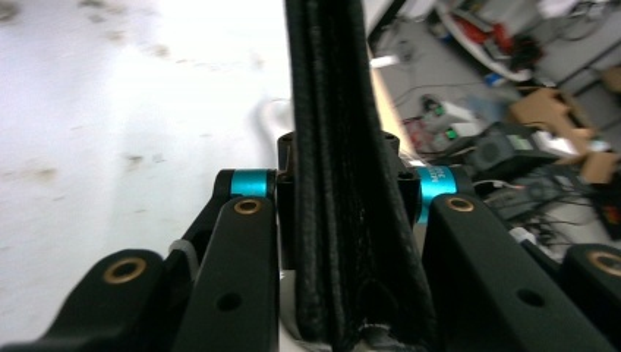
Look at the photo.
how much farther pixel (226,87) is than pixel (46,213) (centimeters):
12
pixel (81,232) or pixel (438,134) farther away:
pixel (438,134)
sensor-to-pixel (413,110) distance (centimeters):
182
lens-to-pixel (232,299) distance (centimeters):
5
